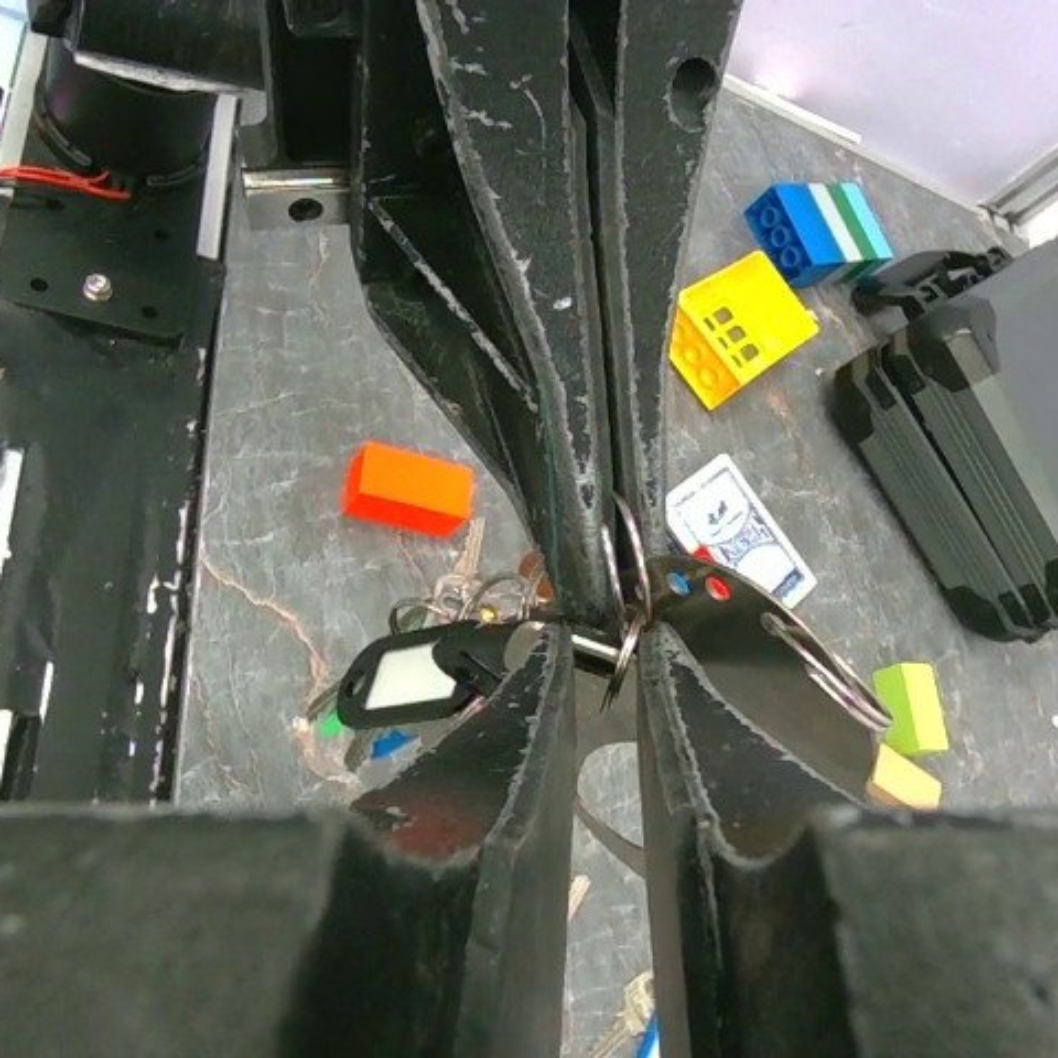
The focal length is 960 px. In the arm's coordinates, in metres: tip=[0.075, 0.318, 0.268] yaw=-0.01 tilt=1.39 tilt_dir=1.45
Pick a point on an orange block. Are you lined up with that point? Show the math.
Orange block: at (411, 490)
Where the gripper would land if lowered straight down: (231, 849)
Gap right in the picture: about 0.043 m
Gap up in the picture: about 0.149 m
Picture right, in the arm's axes = (cos(yaw), sin(yaw)) = (cos(-0.01), sin(-0.01)) = (1.000, -0.010)
Picture up, in the arm's axes = (-sin(yaw), cos(yaw)) = (0.010, 1.000)
Move = gap right * picture right + gap up * picture up = 0.043 * (1.000, -0.010) + 0.149 * (0.010, 1.000) = (0.044, 0.149) m
New position = tip + move = (0.075, 0.318) + (0.044, 0.149) = (0.119, 0.467) m
Length of the move = sqrt(0.044^2 + 0.149^2) = 0.155 m
Lined up (within 0.02 m)? 0.155 >= 0.02, so no
